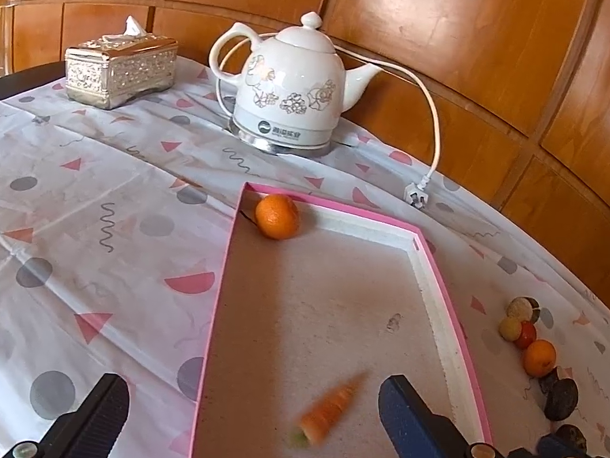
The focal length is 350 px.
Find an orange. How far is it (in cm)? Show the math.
Pixel: (277, 216)
Edge pixels: (253, 217), (299, 217)
Size in the image = 299 - 253 = 46 px
Real size ≈ 3.9 cm
Distance = focal length · real size / size in the image = 350 · 3.9 / 46 = 29.7 cm
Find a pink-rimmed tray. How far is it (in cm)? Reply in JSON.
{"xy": [314, 315], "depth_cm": 25.9}
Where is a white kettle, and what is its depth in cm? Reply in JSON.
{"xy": [290, 96], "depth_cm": 39.4}
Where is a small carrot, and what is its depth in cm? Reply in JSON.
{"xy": [326, 413], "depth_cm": 20.5}
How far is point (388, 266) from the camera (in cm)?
32.1
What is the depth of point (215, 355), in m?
0.22
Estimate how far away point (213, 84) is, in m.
0.58
